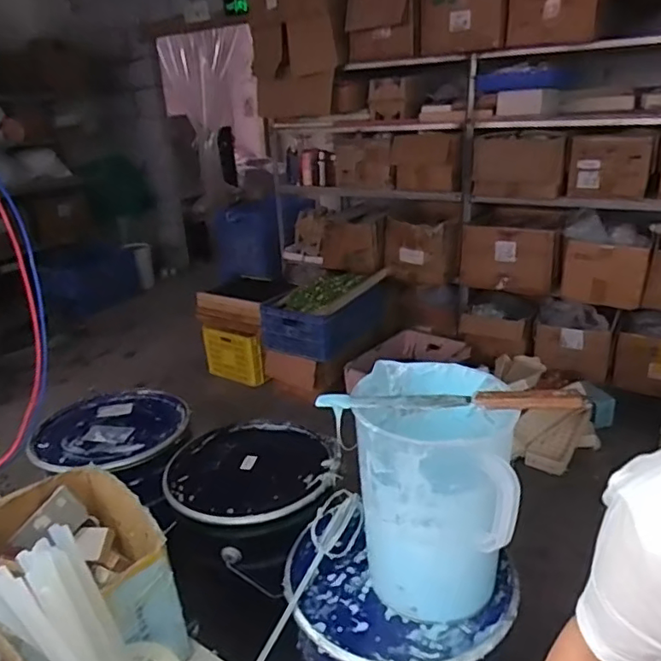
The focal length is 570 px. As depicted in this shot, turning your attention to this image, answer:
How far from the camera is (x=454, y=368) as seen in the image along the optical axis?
2.420 ft

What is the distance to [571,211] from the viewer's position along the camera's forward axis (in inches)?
105.55

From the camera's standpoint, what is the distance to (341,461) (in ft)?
3.258

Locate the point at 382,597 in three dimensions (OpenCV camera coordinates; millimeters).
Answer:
(65, 337, 722)

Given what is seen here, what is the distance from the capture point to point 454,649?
2.153ft

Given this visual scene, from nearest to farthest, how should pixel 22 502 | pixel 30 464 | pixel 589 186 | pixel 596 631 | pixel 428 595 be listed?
pixel 596 631
pixel 428 595
pixel 22 502
pixel 30 464
pixel 589 186

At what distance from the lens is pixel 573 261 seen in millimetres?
2621

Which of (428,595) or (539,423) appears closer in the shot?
(428,595)

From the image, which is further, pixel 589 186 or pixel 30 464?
pixel 589 186

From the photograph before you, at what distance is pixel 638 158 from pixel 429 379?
2226 millimetres

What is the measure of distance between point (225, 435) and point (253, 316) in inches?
73.31

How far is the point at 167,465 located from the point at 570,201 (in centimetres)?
233.5

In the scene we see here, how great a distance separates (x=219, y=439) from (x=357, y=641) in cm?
48.3

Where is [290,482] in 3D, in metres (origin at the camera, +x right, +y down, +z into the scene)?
(-0.066, 0.252, 0.946)

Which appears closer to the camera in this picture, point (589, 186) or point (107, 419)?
point (107, 419)

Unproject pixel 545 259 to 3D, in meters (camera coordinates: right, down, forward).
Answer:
(1.023, -0.340, 2.723)

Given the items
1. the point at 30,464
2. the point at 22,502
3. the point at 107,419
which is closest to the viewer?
the point at 22,502

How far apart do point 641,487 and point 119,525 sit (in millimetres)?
692

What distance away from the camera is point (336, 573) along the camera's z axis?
76.7 cm

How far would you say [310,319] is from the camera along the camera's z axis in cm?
265.7

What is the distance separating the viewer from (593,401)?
2.580 meters

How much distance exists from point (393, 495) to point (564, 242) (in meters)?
2.327

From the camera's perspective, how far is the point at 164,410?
120.5 cm
